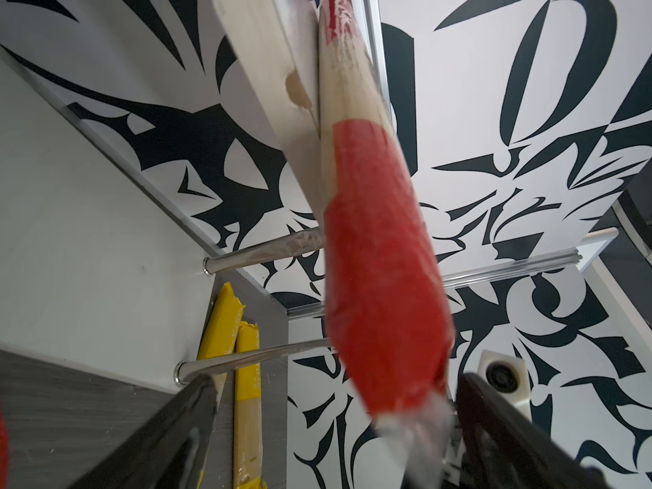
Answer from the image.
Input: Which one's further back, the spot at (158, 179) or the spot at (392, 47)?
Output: the spot at (158, 179)
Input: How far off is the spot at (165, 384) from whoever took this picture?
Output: 35 centimeters
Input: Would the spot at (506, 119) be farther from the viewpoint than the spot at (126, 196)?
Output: yes
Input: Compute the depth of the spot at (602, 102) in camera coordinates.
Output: 43 centimeters
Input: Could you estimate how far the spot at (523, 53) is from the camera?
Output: 37 centimeters
